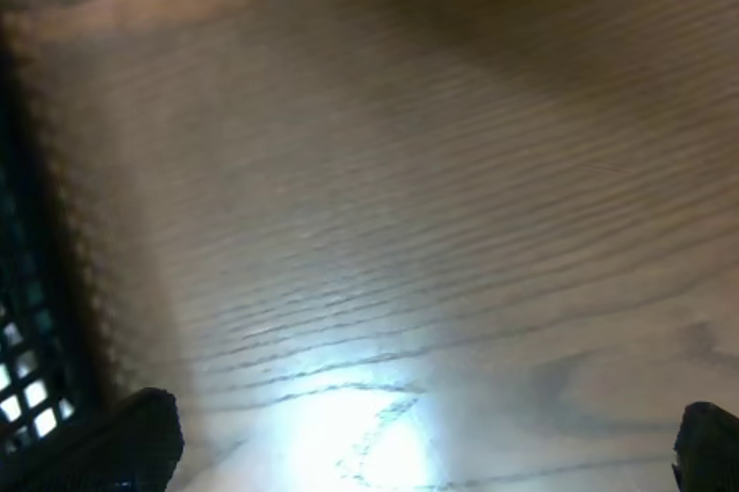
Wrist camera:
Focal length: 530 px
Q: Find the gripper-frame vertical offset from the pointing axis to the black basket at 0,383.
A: Down 49 mm
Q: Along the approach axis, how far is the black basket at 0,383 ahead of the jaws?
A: 74 mm
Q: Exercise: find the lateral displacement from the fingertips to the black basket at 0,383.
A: Left 148 mm
